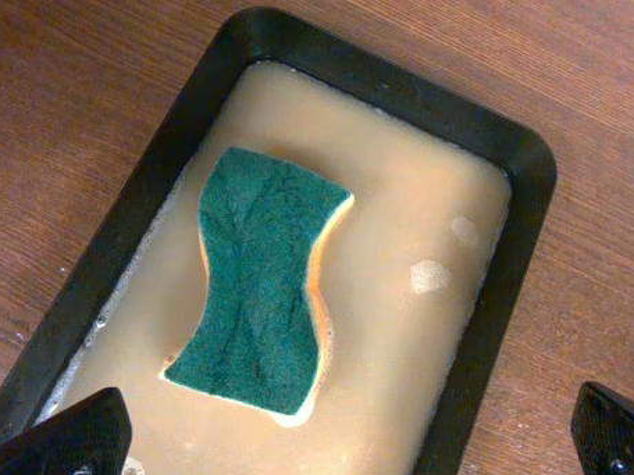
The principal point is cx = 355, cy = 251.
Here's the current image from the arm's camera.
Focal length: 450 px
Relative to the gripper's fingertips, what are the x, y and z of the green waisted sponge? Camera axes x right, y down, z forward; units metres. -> (-0.044, 0.015, 0.107)
